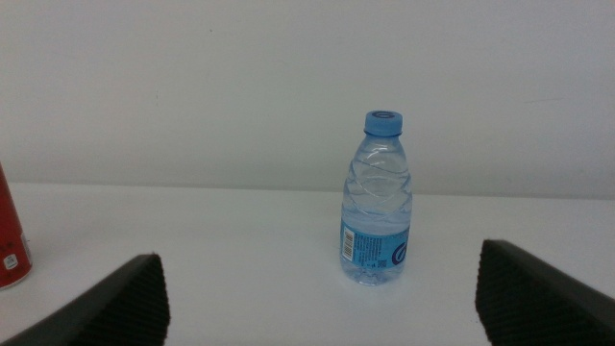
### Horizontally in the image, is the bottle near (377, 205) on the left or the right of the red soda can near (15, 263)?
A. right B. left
A

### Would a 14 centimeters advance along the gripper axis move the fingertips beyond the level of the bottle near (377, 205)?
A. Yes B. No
B

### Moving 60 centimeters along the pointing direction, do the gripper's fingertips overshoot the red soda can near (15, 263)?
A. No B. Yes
B

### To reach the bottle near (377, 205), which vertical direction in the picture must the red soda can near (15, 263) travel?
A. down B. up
B

